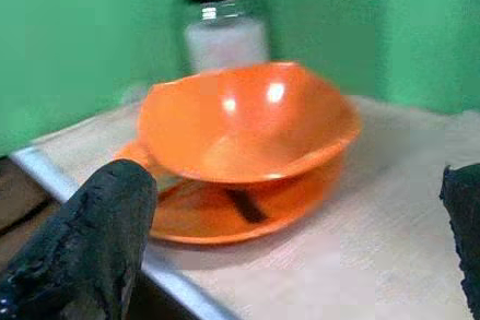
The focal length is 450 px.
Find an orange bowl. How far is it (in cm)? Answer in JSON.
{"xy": [261, 122], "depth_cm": 44.2}
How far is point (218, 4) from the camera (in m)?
0.538
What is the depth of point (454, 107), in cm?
44.9
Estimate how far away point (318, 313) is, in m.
0.263
